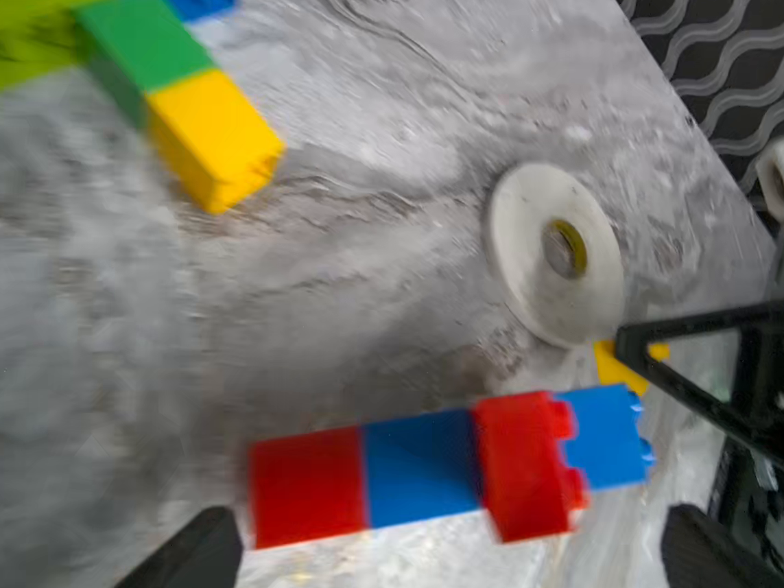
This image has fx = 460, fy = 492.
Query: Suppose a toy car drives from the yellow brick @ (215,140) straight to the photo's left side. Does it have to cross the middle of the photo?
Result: no
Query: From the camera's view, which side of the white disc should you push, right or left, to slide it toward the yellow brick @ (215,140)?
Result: right
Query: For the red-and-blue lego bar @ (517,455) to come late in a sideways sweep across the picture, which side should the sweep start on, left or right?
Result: left
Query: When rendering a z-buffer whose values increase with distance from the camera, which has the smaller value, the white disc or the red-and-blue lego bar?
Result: the red-and-blue lego bar
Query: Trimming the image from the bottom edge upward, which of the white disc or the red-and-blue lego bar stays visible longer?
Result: the white disc
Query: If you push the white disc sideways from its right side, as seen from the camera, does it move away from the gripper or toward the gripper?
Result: toward the gripper
